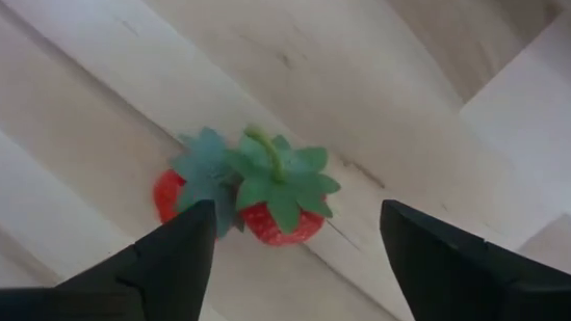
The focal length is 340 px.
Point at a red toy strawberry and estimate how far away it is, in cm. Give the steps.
Pixel: (284, 187)
Opposite edges: (261, 240), (291, 150)
Size in the image = √((291 − 261)² + (240 − 150)²) = 95 px
Actual size ≈ 3.4 cm
Depth = focal length × actual size / size in the image = 340 × 3.4 / 95 = 12.2 cm
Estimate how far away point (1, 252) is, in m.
0.17
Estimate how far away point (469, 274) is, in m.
0.07
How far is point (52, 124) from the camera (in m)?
0.15
